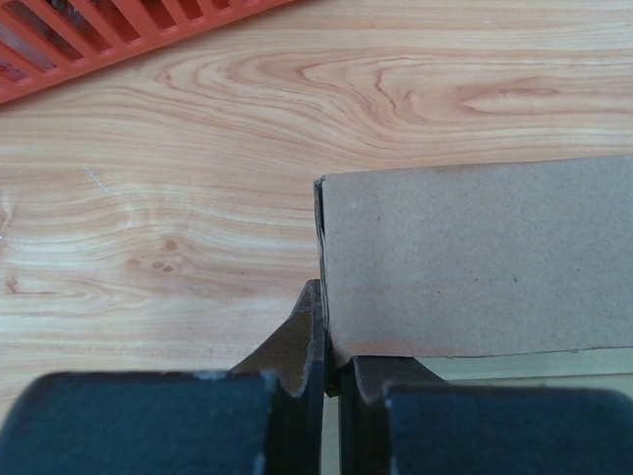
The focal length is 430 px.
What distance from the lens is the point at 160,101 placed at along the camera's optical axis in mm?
226

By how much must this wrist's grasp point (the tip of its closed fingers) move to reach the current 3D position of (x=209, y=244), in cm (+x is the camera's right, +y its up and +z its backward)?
(-5.6, 1.5, -5.4)

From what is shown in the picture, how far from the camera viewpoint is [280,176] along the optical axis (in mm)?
209

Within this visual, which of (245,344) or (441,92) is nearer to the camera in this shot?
(245,344)

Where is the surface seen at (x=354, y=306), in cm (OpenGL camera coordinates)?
(0.9, -1.5, -9.6)

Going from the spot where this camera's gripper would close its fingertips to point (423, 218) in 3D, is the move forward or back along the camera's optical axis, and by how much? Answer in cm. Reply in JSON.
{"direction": "back", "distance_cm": 4.7}

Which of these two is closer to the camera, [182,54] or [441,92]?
[441,92]

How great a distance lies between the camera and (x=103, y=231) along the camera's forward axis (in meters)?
0.21

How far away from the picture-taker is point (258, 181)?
20.9 centimetres

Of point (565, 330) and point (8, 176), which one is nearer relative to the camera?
point (565, 330)

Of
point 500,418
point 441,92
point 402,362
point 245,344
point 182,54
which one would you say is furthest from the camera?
point 182,54

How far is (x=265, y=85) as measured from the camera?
0.22 meters

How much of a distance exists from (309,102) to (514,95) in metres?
0.10

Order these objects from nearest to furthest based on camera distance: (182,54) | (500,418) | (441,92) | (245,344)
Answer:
(500,418) < (245,344) < (441,92) < (182,54)

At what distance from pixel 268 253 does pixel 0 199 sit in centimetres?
14.1

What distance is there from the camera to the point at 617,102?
7.90 inches

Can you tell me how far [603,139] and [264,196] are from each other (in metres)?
0.17

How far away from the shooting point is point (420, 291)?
9.6 centimetres

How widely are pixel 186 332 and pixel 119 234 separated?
5.9 centimetres

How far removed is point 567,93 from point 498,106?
0.03 m

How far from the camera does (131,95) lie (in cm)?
22.9

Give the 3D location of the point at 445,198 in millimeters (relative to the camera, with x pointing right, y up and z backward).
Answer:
(31, 9, -102)

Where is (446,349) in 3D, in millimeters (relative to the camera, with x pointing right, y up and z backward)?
(29, -25, -92)

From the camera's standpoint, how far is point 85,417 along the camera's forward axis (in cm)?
3.2

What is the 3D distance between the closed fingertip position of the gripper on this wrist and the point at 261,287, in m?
0.06

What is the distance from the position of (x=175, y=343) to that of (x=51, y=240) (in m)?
0.08

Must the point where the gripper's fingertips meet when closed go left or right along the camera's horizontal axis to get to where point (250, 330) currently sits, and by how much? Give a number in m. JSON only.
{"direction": "left", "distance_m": 0.035}
